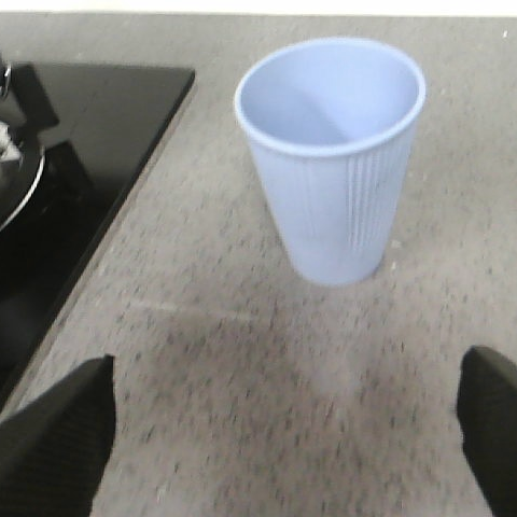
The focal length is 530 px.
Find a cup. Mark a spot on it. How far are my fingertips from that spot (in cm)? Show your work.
Where the fingertips would meet: pixel (292, 390), depth: about 11.7 cm
Cup: pixel (330, 107), depth: about 27.2 cm
Ahead = object depth - fingertip depth = 27.2 - 11.7 = 15.5 cm
Right of the fingertips: about 2.0 cm
Down from the fingertips: about -10.4 cm
Distance = sqrt(ahead^2 + right^2 + down^2) = sqrt(15.5^2 + 2.0^2 + (-10.4)^2) = 18.8 cm
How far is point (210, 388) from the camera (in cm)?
26.1
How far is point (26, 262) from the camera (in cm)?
31.9
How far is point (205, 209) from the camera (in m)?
0.344
